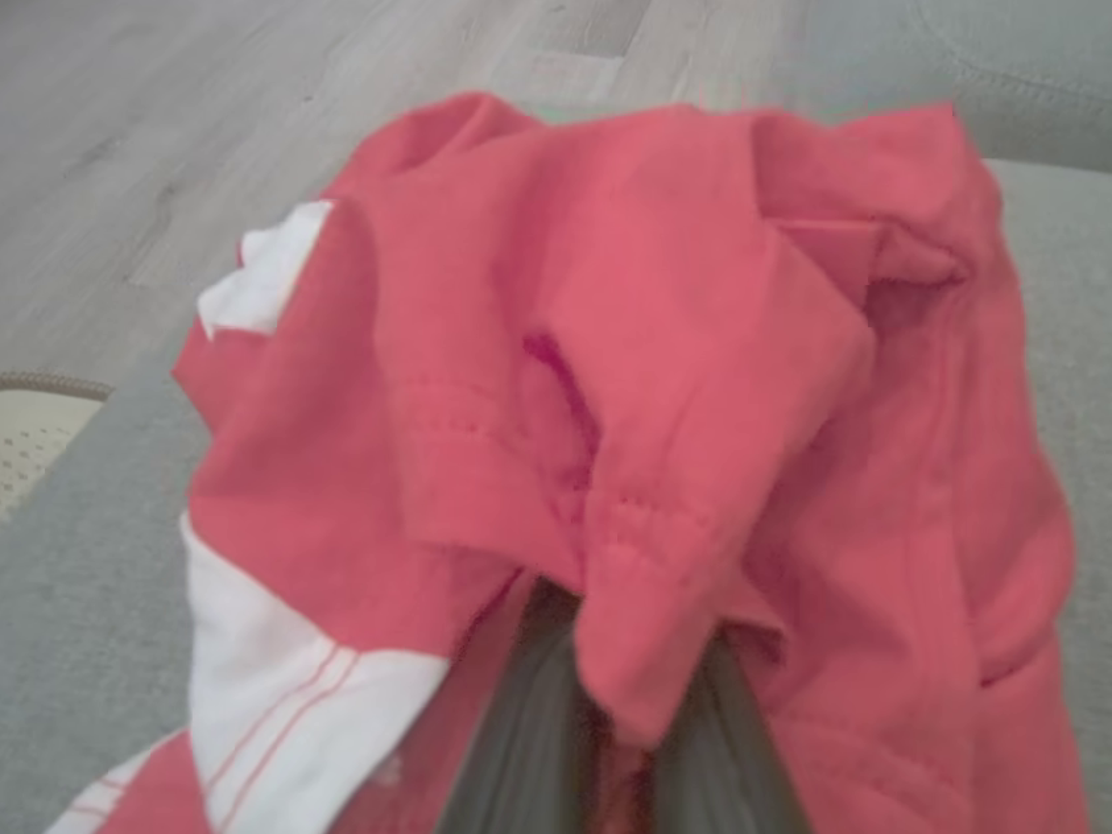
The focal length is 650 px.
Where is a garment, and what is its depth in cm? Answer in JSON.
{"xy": [695, 382], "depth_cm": 7.4}
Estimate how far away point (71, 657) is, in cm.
13.7
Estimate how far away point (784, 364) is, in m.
0.077
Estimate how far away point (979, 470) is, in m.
0.098
